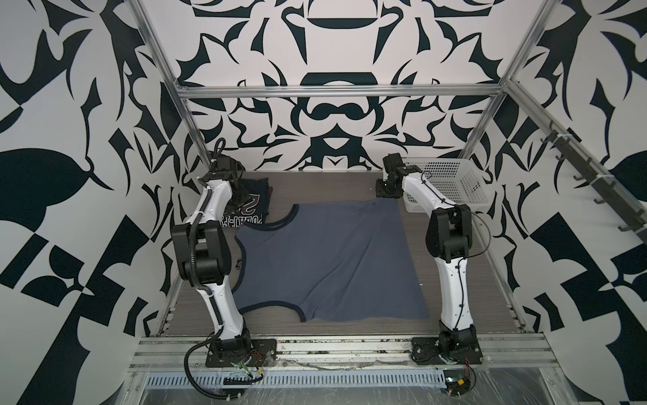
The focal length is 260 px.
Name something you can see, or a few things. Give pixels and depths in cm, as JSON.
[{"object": "blue-grey tank top", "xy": [358, 261], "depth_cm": 92.9}, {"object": "aluminium frame crossbar", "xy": [298, 90], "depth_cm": 97.3}, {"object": "white slotted cable duct", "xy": [309, 378], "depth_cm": 71.4}, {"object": "small green circuit board", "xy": [457, 382], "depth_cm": 71.1}]
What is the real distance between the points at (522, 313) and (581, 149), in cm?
55.8
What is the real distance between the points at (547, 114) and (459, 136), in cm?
38.2
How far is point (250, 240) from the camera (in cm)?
98.3
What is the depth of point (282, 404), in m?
0.678
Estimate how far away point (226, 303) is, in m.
0.599
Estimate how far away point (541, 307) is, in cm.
79.6
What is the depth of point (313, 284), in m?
0.868
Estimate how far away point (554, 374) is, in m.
0.721
